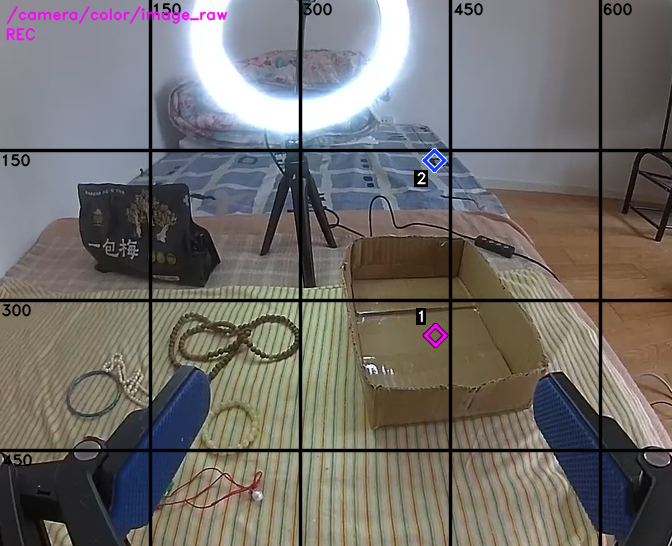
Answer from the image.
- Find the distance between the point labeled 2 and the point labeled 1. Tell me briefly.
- About 861 mm apart.
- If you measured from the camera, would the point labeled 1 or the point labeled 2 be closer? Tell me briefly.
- The closer one is the point labeled 1.
